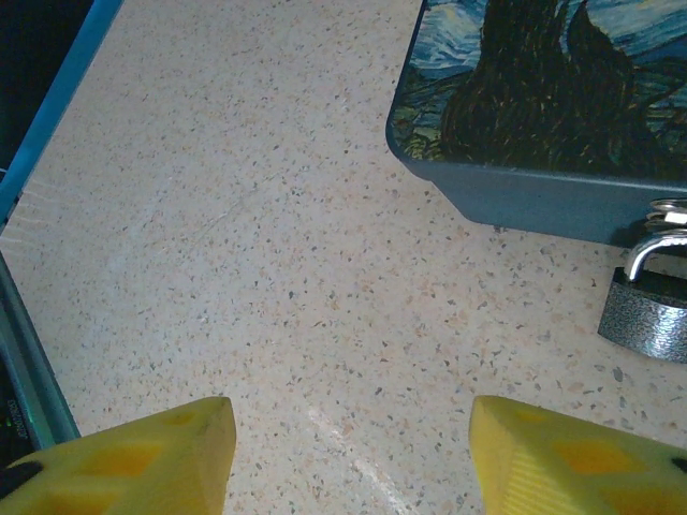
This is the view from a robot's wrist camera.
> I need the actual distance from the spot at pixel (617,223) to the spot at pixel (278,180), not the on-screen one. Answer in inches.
~7.2 in
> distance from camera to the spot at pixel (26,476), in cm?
~6.1 cm
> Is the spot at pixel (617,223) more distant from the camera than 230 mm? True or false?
False
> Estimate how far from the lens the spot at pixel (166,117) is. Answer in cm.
~34.0 cm
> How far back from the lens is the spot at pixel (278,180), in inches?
~10.2 in
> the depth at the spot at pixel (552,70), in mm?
~111 mm
